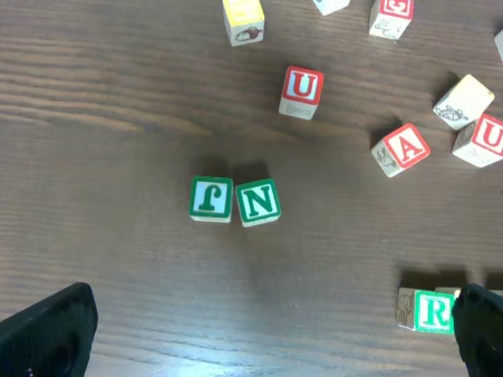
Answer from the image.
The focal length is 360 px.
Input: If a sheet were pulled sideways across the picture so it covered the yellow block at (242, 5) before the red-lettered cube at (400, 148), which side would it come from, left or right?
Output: left
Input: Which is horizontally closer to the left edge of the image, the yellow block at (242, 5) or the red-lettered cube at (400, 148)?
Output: the yellow block
